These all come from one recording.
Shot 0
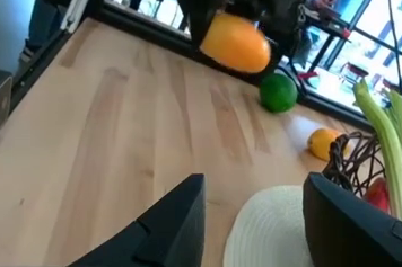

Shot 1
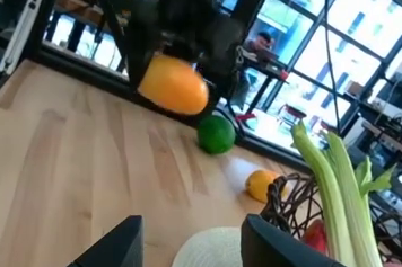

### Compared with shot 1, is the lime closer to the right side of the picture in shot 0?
yes

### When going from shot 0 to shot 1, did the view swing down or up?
up

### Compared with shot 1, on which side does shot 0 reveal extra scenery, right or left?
left

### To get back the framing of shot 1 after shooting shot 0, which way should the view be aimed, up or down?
up

